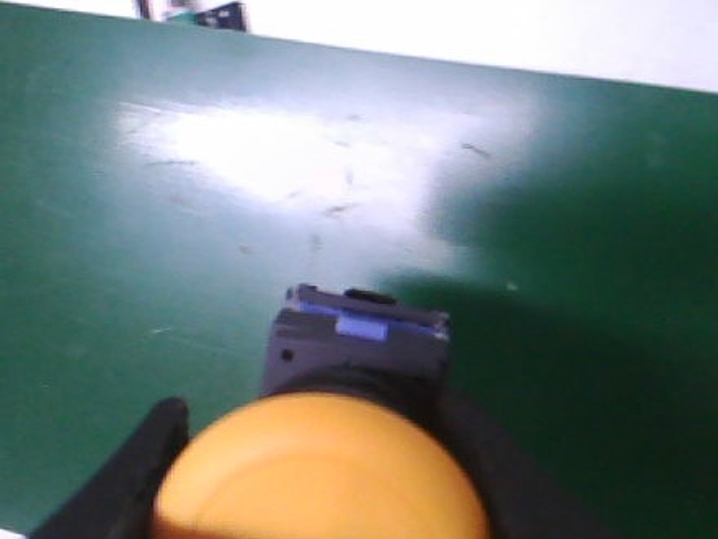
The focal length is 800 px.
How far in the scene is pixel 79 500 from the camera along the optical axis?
84 millimetres

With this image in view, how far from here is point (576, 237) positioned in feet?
0.641

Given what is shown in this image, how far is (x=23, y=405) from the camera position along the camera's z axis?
223 millimetres

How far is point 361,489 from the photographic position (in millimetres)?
83

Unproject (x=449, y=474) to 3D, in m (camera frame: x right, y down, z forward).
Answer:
(0.009, 0.022, 0.087)

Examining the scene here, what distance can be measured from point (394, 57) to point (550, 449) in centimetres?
10.3

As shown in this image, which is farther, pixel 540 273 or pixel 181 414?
pixel 540 273

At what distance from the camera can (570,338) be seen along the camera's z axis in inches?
7.77

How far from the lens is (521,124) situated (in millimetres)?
196

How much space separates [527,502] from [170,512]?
0.037m

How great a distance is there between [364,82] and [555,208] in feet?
0.184

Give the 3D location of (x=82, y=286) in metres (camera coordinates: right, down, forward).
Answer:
(-0.076, 0.005, 0.217)

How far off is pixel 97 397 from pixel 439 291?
0.098 m

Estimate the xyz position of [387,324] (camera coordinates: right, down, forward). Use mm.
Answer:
(4, 7, 110)

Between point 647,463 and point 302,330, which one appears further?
point 647,463

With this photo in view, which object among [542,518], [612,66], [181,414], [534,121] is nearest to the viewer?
[542,518]

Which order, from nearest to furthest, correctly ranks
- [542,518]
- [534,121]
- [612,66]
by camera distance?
[542,518], [534,121], [612,66]

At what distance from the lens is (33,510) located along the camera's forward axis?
22.5 centimetres

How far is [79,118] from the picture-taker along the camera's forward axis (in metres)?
0.214

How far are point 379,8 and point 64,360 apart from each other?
152mm

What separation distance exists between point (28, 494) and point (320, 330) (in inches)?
6.12

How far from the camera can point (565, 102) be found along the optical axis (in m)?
0.194

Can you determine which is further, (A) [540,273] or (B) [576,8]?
(B) [576,8]
